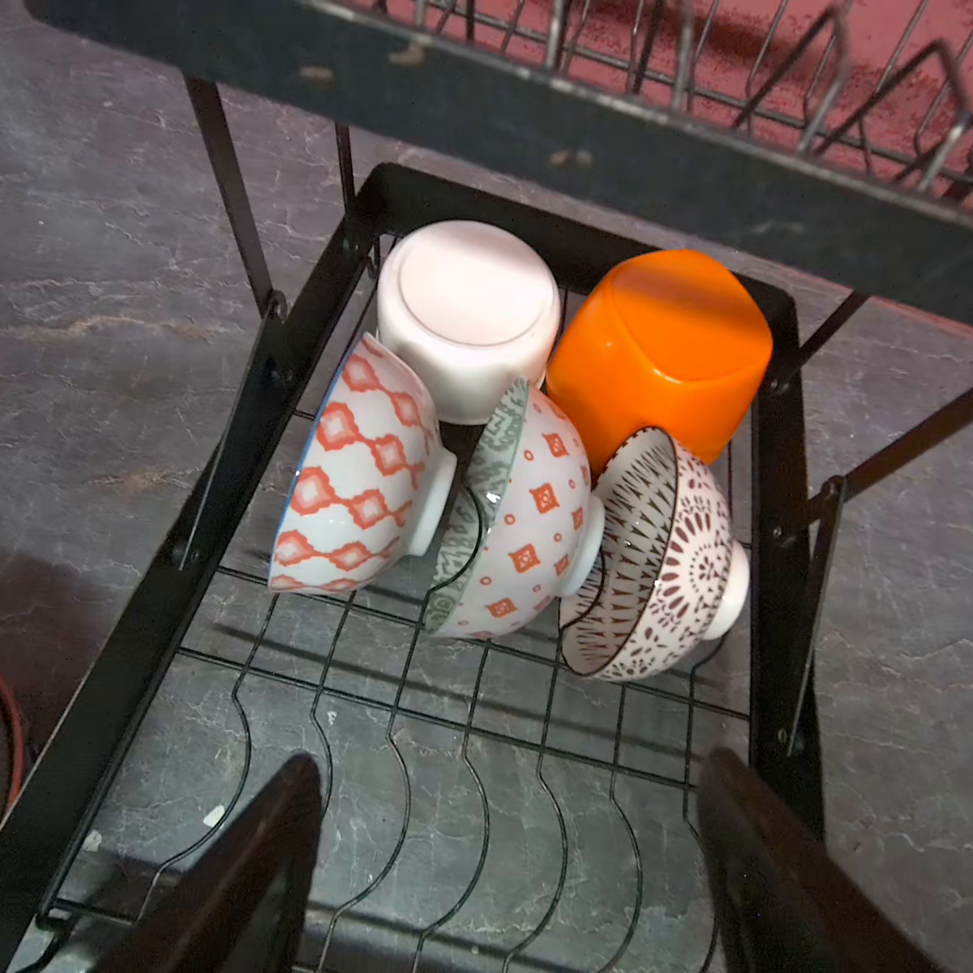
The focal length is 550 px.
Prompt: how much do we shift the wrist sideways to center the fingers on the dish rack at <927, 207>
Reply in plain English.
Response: Looks like 7.2 centimeters right.

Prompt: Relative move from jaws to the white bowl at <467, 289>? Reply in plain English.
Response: 1.6 centimeters left, 3.7 centimeters up and 24.4 centimeters forward to reach the white bowl at <467, 289>.

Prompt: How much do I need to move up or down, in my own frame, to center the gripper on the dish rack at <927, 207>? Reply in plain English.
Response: Around 8.3 centimeters up, I think.

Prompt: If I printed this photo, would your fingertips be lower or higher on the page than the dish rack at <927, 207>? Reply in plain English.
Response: The fingertips are lower in the photo.

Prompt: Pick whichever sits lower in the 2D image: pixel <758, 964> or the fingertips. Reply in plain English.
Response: Pixel <758, 964> is lower in the 2D image.

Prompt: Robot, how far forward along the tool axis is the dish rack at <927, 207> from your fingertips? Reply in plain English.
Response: 3.7 centimeters more.

